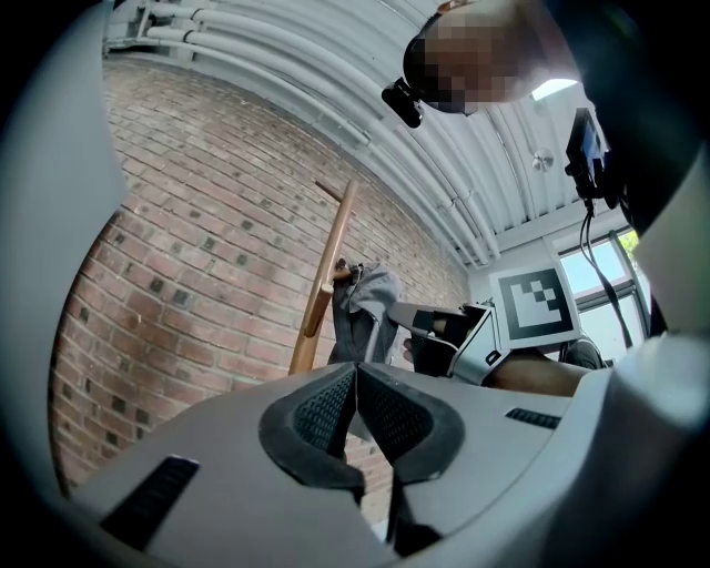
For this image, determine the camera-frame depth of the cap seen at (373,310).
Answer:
about 22.4 centimetres
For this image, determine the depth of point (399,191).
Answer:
about 129.7 centimetres
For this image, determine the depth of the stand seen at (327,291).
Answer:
about 18.1 centimetres
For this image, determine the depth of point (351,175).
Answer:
about 94.6 centimetres
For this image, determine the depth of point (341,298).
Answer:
about 27.4 centimetres
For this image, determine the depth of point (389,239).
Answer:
about 100.4 centimetres
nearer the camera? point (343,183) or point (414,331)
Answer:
point (414,331)
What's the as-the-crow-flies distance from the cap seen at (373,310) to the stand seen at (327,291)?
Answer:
about 7.5 centimetres
